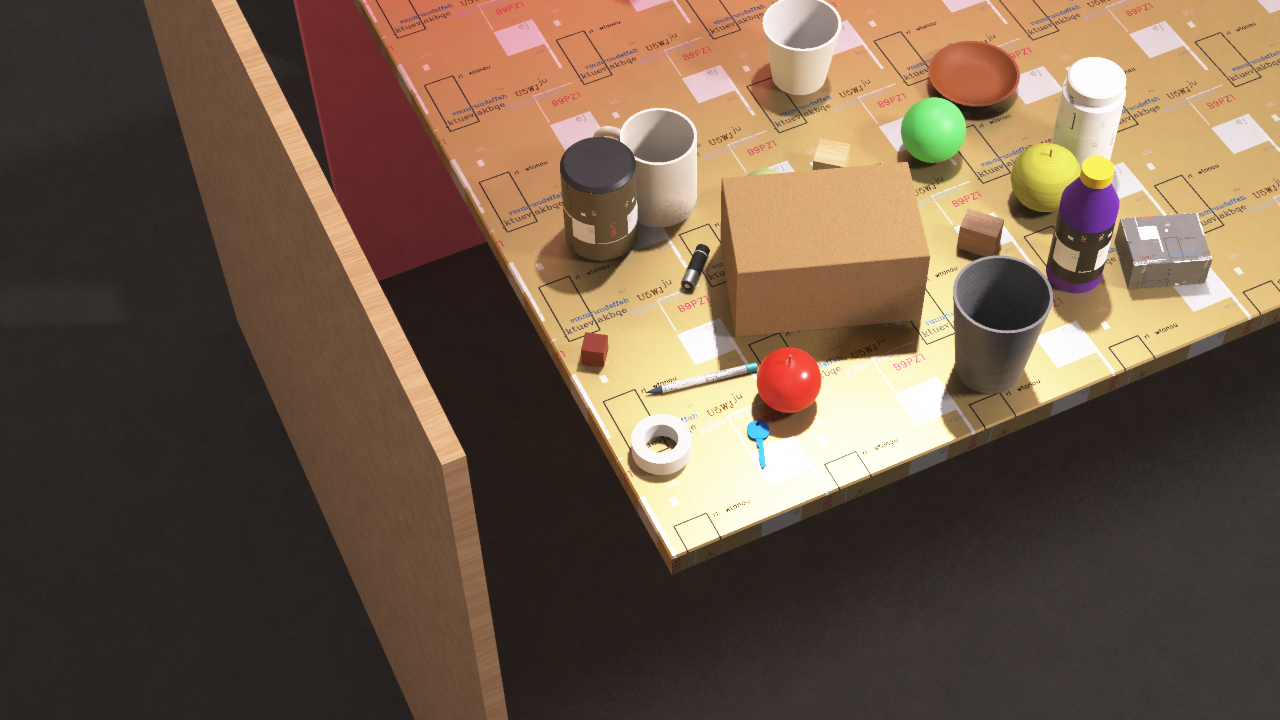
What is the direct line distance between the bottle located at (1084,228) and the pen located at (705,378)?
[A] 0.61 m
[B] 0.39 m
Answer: [B] 0.39 m
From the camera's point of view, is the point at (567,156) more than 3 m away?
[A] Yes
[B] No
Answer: [B] No
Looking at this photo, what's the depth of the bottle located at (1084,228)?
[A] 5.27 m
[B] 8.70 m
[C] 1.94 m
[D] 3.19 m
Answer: [C] 1.94 m
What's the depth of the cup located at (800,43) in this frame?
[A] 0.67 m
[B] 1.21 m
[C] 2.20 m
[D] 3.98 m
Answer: [C] 2.20 m
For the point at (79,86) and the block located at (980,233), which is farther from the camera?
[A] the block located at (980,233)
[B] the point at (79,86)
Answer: [B] the point at (79,86)
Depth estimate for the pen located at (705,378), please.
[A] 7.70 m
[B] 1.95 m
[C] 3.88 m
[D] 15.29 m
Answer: [B] 1.95 m
